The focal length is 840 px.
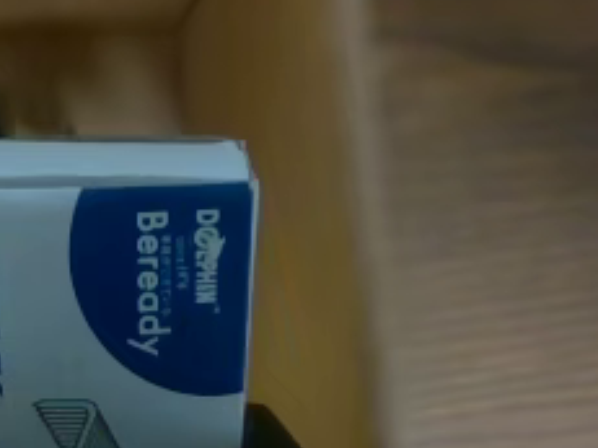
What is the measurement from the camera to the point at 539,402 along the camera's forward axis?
22.1cm

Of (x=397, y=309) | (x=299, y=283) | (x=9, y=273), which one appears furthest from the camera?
(x=397, y=309)

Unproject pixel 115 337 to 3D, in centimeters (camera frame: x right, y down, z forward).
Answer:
(-1.7, 1.1, 7.7)

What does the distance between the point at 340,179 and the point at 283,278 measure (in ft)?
0.103

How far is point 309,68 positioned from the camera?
0.116 meters

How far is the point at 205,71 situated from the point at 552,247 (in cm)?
9.9

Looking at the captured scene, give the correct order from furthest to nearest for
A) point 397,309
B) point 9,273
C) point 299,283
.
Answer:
point 397,309, point 299,283, point 9,273

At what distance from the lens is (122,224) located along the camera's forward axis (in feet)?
0.239

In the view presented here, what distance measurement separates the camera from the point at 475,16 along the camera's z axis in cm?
21.8

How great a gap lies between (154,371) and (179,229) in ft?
0.048

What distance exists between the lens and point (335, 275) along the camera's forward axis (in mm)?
114

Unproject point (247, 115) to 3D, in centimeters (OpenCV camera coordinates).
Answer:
(-0.9, -1.9, 14.8)

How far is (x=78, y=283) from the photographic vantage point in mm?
74

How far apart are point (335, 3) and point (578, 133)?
0.441ft

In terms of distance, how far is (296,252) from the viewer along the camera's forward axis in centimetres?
12.9

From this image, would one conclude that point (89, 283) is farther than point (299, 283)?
No

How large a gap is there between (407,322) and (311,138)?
103mm

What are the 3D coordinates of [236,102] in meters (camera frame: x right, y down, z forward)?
(-0.011, -0.022, 0.153)

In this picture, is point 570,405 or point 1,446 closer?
point 1,446

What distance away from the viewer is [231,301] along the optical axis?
78 millimetres

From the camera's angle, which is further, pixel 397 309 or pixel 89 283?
pixel 397 309

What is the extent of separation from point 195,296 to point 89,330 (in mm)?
10

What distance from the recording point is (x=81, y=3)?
16.8 centimetres
